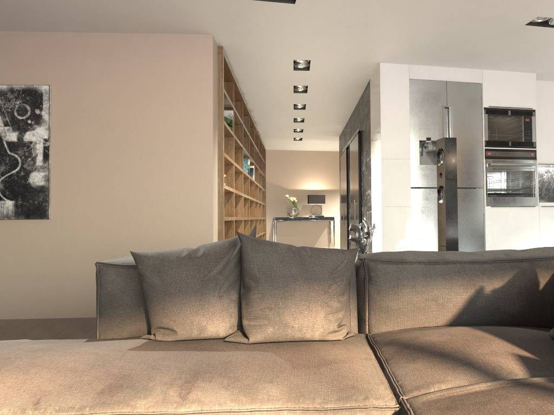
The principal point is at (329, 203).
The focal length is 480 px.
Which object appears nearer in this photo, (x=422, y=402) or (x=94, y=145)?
(x=422, y=402)

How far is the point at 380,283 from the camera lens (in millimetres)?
1921

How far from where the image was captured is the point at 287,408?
3.84 feet

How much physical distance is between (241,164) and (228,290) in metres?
4.82

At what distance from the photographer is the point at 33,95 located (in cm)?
412

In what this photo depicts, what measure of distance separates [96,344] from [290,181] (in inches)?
393

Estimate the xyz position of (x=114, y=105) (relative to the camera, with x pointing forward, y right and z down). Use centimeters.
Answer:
(419, -189, -86)

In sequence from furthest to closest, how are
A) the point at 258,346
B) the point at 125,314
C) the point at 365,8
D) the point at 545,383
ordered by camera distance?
the point at 365,8 → the point at 125,314 → the point at 258,346 → the point at 545,383

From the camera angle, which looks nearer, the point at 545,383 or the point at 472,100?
the point at 545,383

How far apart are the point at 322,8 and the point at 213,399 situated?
3.29 m

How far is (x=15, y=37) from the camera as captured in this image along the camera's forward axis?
4.16m

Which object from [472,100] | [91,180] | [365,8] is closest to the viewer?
[365,8]

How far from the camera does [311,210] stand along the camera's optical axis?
1137 cm

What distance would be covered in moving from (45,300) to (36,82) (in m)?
1.90

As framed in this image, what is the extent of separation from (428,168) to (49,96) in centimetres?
370

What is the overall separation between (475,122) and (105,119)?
12.4ft

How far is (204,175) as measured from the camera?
422 centimetres

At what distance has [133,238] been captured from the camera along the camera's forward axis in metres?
4.17

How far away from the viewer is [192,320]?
1644 mm

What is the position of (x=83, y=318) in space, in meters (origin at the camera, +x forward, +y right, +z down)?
(4.08, -2.11, 0.99)

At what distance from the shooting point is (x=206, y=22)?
13.1 feet

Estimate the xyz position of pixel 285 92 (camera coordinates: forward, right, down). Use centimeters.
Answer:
(627, -57, -145)
